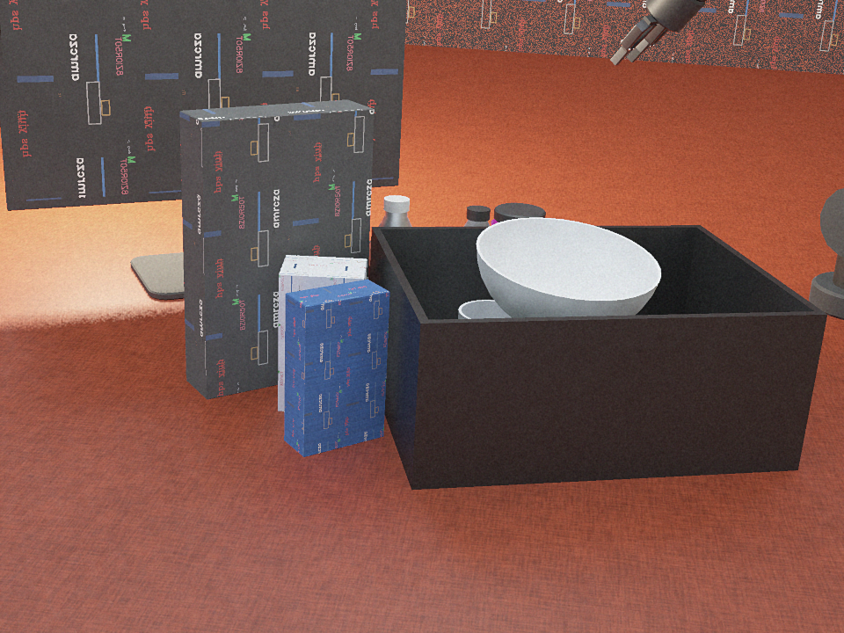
Looking at this photo, what's the depth of pixel (638, 472)? I need it in m. Answer in JSON.
Answer:
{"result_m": 1.132}
Depth of the bowl @ (564, 269) from the viewer? I need it in m. Answer in JSON.
Answer:
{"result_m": 1.297}
How far into the scene is the monitor @ (162, 61), counting from the camera? I need it in m. Answer in JSON.
Answer:
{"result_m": 1.497}
Tell me the distance from the viewpoint to the box @ (335, 366). I need it in m. Answer in JSON.
Answer:
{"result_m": 1.124}
